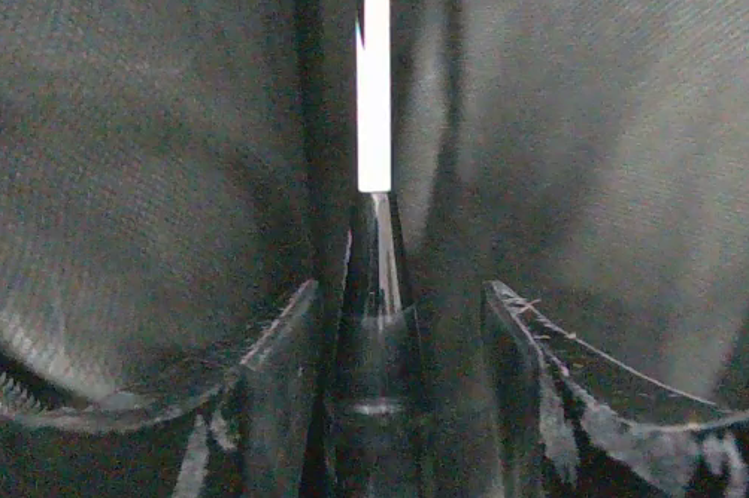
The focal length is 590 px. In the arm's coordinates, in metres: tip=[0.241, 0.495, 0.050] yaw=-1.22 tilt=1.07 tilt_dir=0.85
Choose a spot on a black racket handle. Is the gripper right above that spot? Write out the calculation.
Black racket handle: pixel (372, 352)
Spot straight below the gripper: (450, 292)
Offset right in the picture ≈ 0.013 m (measured in the arm's xy plane; from this camera angle, the point appears left of the landing spot)
Offset up in the picture ≈ -0.009 m
Picture right, in the arm's axes = (cos(yaw), sin(yaw)) = (cos(-1.22), sin(-1.22)) = (0.344, -0.939)
Picture up, in the arm's axes = (-sin(yaw), cos(yaw)) = (0.939, 0.344)
Move = offset right * picture right + offset up * picture up = 0.013 * (0.344, -0.939) + (-0.009) * (0.939, 0.344) = (-0.004, -0.015) m
Target = tip + move = (0.241, 0.495) + (-0.004, -0.015) = (0.237, 0.480) m
Distance to move = sqrt((-0.004)^2 + (-0.015)^2) = 0.016 m
Lined up (within 0.02 m)? 0.016 < 0.02, so yes
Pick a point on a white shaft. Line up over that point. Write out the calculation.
White shaft: pixel (372, 26)
Spot straight below the gripper: (450, 292)
Offset right in the picture ≈ 0.014 m (measured in the arm's xy plane; from this camera angle, the point appears left of the landing spot)
Offset up in the picture ≈ 0.061 m
Picture right, in the arm's axes = (cos(yaw), sin(yaw)) = (cos(-1.22), sin(-1.22)) = (0.344, -0.939)
Picture up, in the arm's axes = (-sin(yaw), cos(yaw)) = (0.939, 0.344)
Move = offset right * picture right + offset up * picture up = 0.014 * (0.344, -0.939) + 0.061 * (0.939, 0.344) = (0.062, 0.008) m
Target = tip + move = (0.241, 0.495) + (0.062, 0.008) = (0.303, 0.503) m
Distance to move = sqrt(0.062^2 + 0.008^2) = 0.063 m
Lined up already (within 0.02 m)? 0.063 >= 0.02, so no
